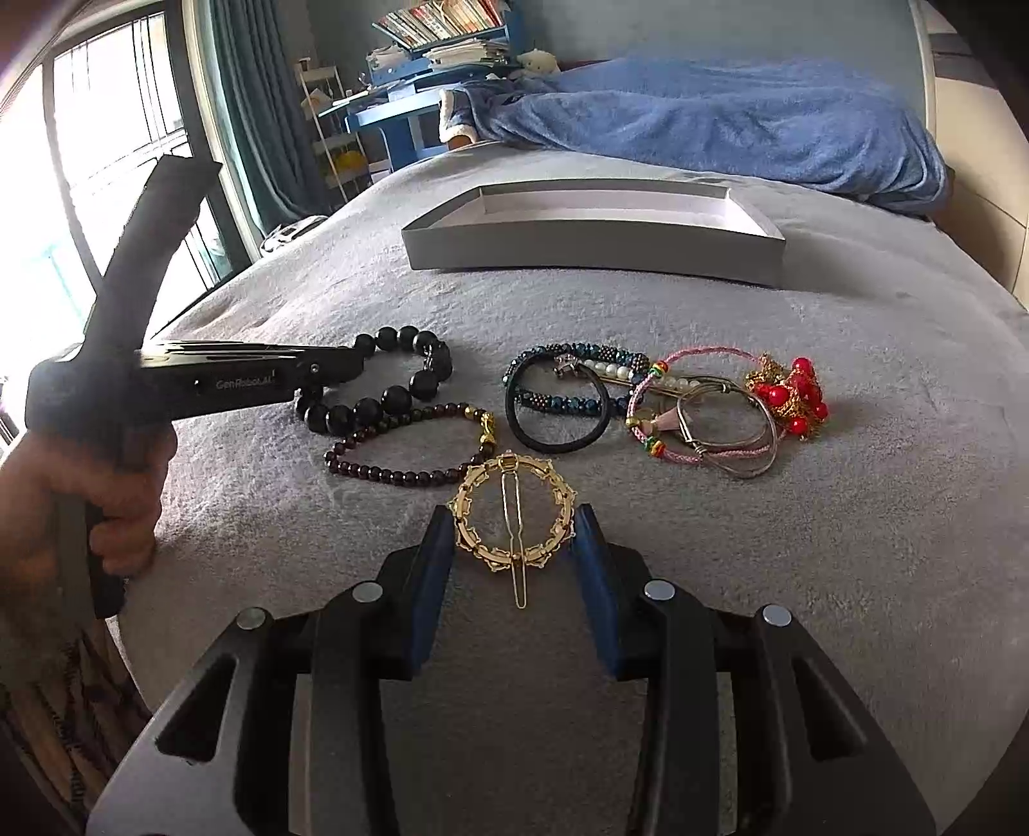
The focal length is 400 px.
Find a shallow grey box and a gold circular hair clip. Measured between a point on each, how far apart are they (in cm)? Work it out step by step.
Shallow grey box: at (612, 224), depth ≈ 23.4 cm
Gold circular hair clip: at (509, 462), depth ≈ 13.0 cm
Gap across the image ≈ 16.0 cm
Depth gap = 23.4 - 13.0 = 10.4 cm
Distance = √(gap across the image² + depth gap²) = √(16.0² + 10.4²) = 19.1 cm
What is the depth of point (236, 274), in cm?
170.2
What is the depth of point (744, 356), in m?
0.177
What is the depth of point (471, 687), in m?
0.089
